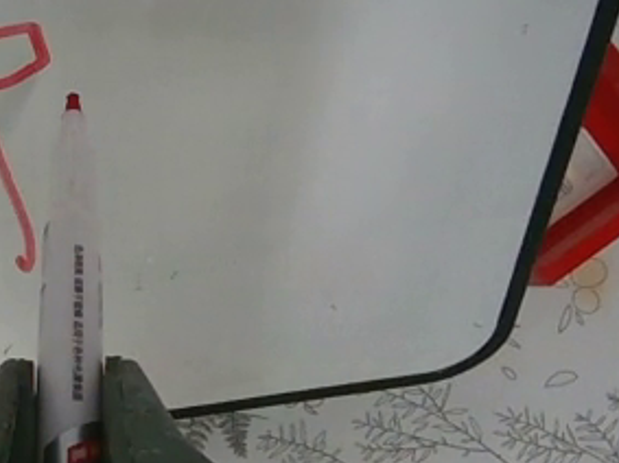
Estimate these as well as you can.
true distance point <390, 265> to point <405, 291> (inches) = 0.6
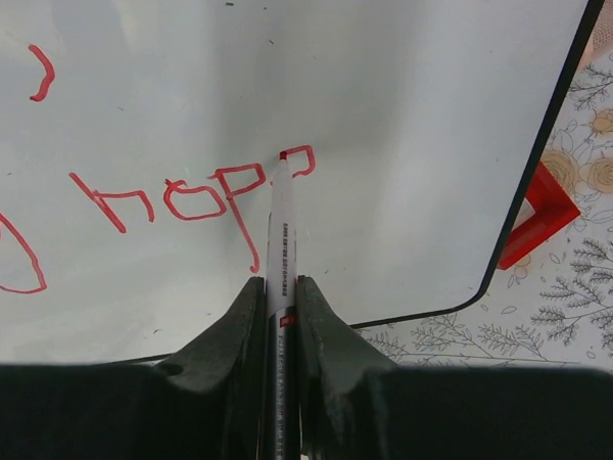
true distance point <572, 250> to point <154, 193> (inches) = 11.9
